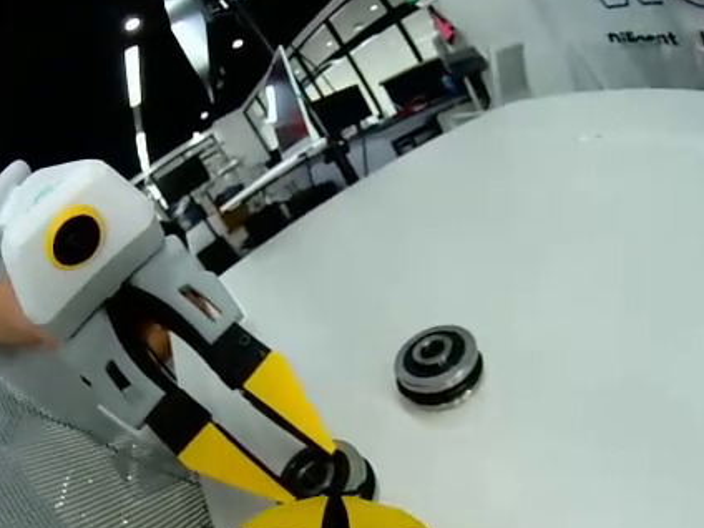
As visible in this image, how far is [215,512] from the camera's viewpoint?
0.474 feet

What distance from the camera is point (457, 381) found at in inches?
5.60

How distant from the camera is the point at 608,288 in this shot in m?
0.163

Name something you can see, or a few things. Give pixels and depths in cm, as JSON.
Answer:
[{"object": "wheel", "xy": [336, 474], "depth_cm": 12.0}]

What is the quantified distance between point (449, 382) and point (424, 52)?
3.750 meters

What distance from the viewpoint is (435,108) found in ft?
6.886

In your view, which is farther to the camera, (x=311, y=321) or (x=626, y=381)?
(x=311, y=321)

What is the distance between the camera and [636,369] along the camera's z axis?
0.113 m

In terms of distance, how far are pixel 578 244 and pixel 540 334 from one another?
0.094m

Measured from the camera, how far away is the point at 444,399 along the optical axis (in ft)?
0.478

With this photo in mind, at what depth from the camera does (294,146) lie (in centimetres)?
82.2

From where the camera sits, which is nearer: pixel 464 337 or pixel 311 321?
pixel 464 337

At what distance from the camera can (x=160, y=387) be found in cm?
12.4

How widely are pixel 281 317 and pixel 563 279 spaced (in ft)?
0.792

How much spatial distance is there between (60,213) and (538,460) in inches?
8.13

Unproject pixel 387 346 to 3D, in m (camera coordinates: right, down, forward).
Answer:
(0.022, 0.051, 0.213)

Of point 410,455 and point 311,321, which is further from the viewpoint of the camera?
point 311,321

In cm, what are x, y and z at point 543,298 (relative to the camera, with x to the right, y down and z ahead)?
(11.3, 1.6, 18.5)
